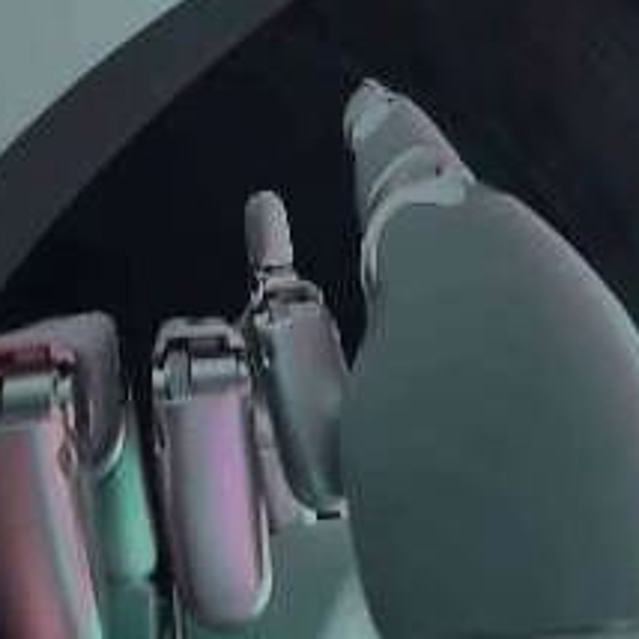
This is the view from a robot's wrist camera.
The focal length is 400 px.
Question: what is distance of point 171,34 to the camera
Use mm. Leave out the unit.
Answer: 282

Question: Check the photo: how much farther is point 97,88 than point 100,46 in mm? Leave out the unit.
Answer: 36

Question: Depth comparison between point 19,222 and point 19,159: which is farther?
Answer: point 19,222

